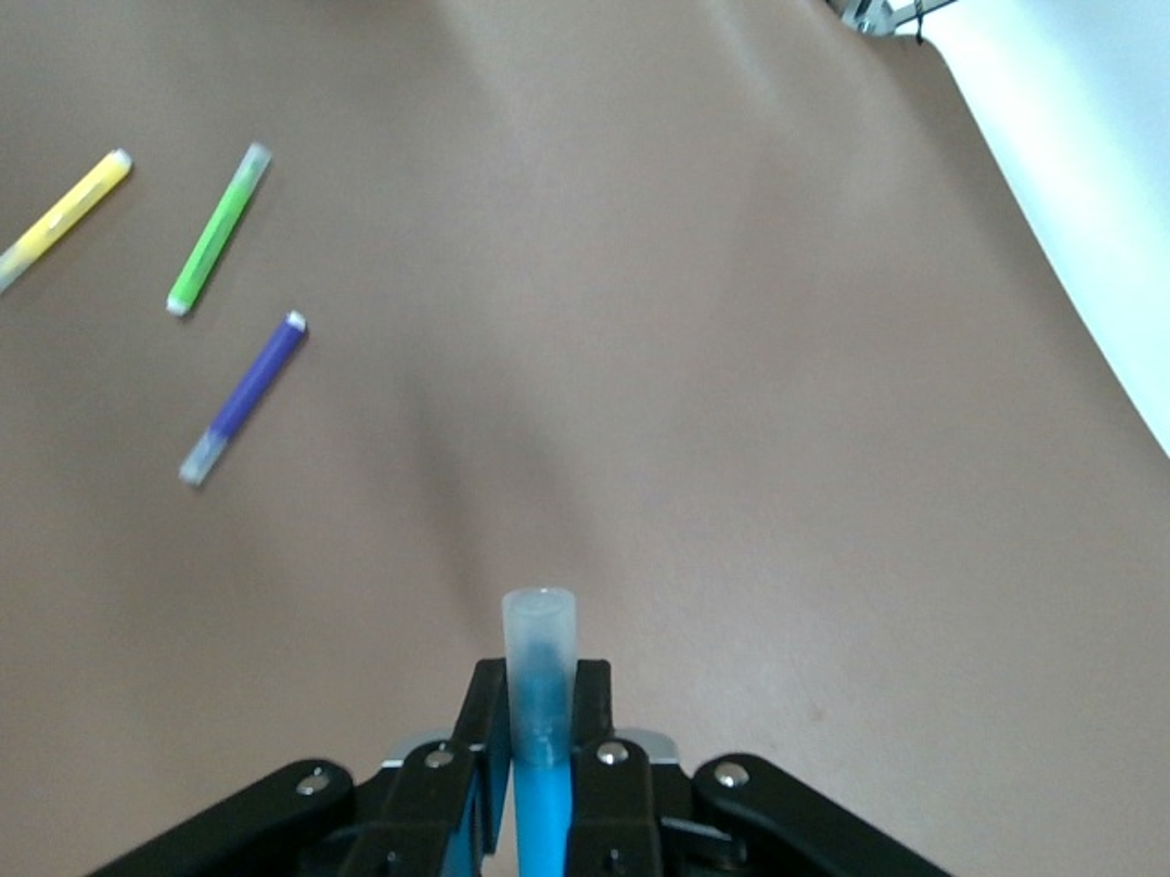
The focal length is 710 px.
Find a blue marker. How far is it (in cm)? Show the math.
Location: (253, 384)
Endpoints: (187, 481), (301, 316)
Apparent span = √((301 − 187)² + (481 − 316)²) = 201 px
Physical span ≈ 13.6 cm
Distance from the camera = focal length × physical span / apparent span = 710 × 13.6 / 201 = 48.0 cm
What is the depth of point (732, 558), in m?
0.462
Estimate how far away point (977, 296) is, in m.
0.480
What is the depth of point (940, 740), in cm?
44.0
